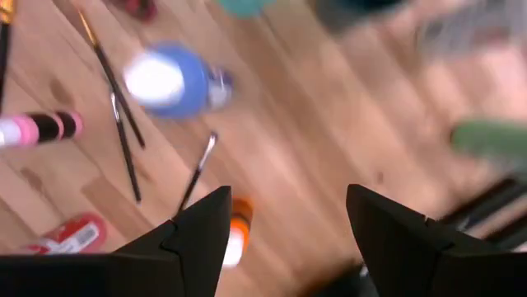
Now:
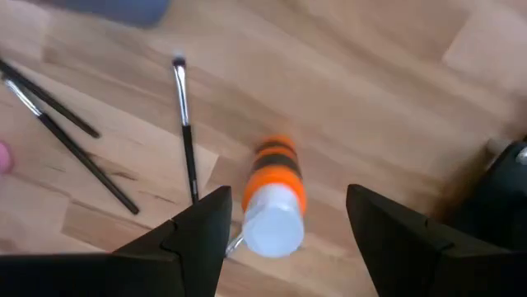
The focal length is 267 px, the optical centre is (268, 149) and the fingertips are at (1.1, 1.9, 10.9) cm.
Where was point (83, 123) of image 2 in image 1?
[140, 136]
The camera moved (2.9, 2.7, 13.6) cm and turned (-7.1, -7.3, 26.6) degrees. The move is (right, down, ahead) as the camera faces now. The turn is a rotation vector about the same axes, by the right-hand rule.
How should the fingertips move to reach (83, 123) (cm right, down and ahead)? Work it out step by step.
Same point in image 1: (140, 136)
Lens distortion: small
Corrected for the turn = (140, 136) rotated by (7.1, 7.3, -26.6) degrees = (178, 154)
Parallax in x = 178 − 83 = 95 px
Pixels from centre = 178 − 268 = -90 px
Depth = (focal length × move right − pixels from centre × move ahead) ÷ parallax = (267 × 2.9 − (-90) × 13.6) ÷ 95 = (774.3 − (-1224)) ÷ 95 = 1998.3 ÷ 95 = 21.0 cm
Right of the camera = (x − centre x) × depth ÷ focal length = (83 − 268) × 21.0 ÷ 267 = -14.6 cm
Down from the camera = (y − centre y) × depth ÷ focal length = (123 − 149) × 21.0 ÷ 267 = -2.0 cm
Offset = (right, down, depth) − fingertips = (-14.6, -2.0, 21.0) − (1.1, 1.9, 10.9) = (-15.7, -3.9, 10.1) cm
Between the fingers? no
